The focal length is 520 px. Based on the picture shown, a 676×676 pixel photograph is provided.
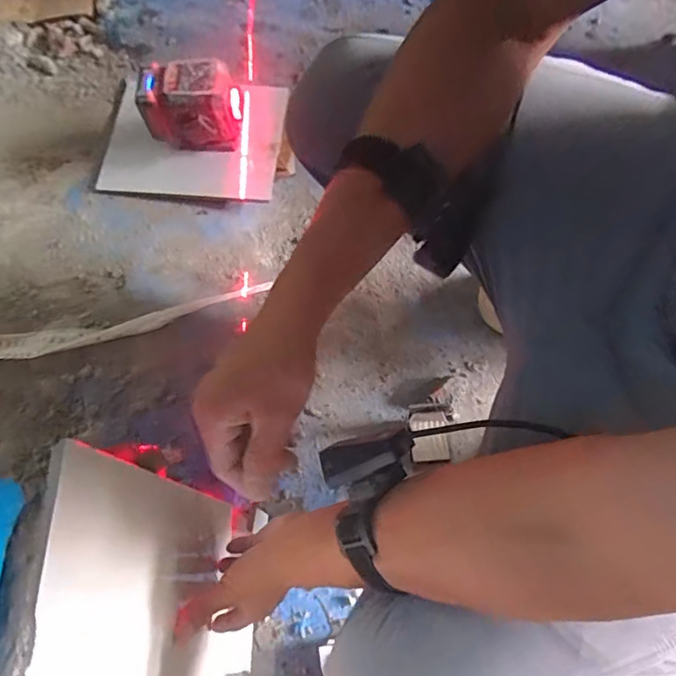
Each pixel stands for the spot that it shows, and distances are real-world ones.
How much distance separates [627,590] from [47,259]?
0.812 m

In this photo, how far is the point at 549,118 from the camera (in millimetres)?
442

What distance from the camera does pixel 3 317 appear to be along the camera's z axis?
2.416ft

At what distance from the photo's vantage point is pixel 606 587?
244 mm

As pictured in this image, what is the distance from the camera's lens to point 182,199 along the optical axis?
0.818m

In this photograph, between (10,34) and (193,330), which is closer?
(193,330)

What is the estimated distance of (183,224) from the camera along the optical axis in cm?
80.7

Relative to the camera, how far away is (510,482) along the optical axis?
0.956 ft

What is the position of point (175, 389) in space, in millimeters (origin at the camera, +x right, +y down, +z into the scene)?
(-220, 70, 696)

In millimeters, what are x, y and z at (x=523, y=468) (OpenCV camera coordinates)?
(104, 74, 294)

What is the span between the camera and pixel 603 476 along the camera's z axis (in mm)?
250

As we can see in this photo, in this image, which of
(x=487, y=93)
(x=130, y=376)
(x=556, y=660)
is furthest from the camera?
(x=130, y=376)

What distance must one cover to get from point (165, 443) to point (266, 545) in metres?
0.272

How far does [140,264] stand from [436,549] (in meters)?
0.636

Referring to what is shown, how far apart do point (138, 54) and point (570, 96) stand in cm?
76.5

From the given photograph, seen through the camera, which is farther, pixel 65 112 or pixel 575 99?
pixel 65 112

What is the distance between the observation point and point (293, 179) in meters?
0.854

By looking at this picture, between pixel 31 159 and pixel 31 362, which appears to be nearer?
pixel 31 362

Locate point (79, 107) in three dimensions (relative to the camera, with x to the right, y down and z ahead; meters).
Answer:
(-0.433, -0.385, 0.864)

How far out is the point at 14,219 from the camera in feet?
2.609

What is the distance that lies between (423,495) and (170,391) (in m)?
0.459

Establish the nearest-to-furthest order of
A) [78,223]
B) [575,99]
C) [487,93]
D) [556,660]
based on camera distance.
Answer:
1. [556,660]
2. [487,93]
3. [575,99]
4. [78,223]

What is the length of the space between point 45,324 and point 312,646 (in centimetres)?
56.4
